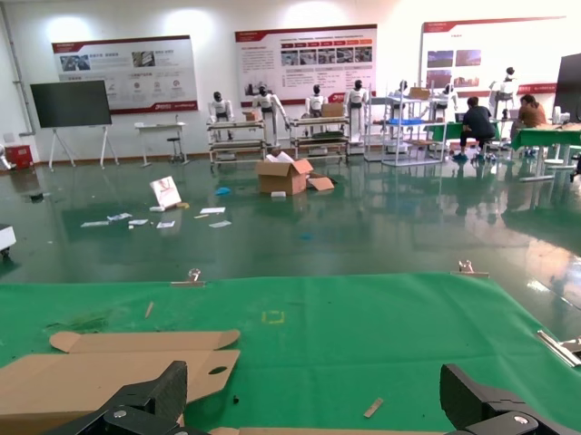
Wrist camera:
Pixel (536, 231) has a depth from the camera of 3.36 m.
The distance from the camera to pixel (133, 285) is 0.76 m.
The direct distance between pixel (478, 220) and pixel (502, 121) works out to 3.45 m.
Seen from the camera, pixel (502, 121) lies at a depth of 6.15 m.
